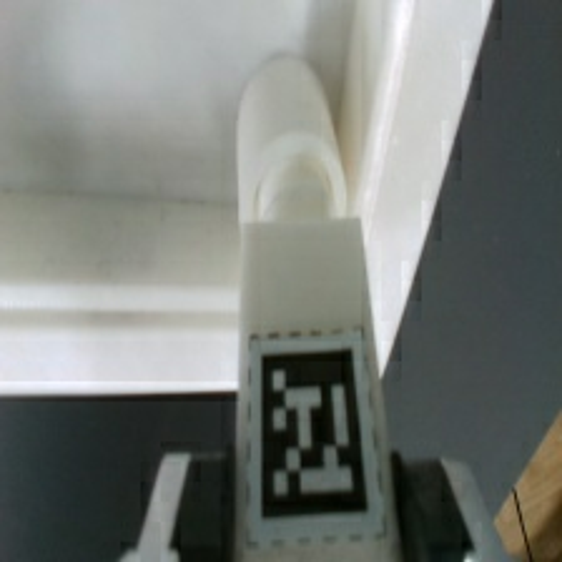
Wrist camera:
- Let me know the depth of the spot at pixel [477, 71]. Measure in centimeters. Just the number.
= 14.3
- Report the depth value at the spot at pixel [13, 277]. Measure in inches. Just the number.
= 4.8
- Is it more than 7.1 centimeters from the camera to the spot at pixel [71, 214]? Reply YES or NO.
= YES.
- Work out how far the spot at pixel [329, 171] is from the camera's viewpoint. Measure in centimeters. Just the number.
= 11.4
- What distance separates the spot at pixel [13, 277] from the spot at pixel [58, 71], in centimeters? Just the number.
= 3.8
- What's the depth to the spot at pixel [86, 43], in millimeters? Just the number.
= 120
